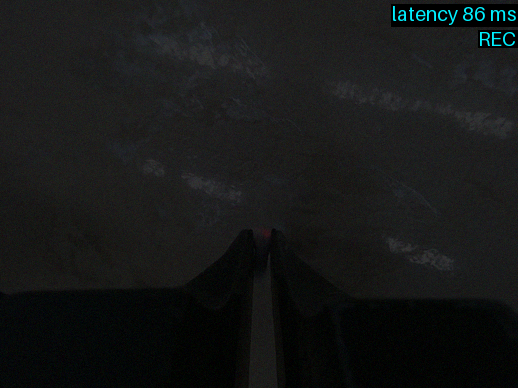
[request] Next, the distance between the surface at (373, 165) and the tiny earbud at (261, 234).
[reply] Roughly 73 millimetres.
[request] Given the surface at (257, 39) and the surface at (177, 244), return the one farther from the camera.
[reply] The surface at (177, 244) is the more distant one.
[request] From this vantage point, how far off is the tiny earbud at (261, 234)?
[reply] Roughly 186 millimetres from the viewpoint.
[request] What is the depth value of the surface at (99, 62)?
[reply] Approximately 194 millimetres.
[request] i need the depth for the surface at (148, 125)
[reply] Around 194 millimetres.
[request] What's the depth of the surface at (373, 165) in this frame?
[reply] The surface at (373, 165) sits about 166 millimetres away.
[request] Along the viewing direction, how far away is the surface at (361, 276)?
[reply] Somewhere near 178 millimetres.
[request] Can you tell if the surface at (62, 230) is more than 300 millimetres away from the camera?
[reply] No
